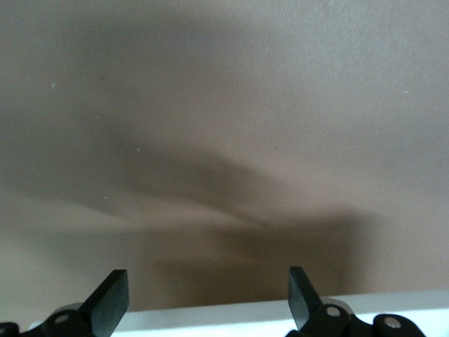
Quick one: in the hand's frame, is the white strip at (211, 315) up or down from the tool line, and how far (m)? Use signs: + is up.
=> -0.022
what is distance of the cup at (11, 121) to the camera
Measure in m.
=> no cup in view
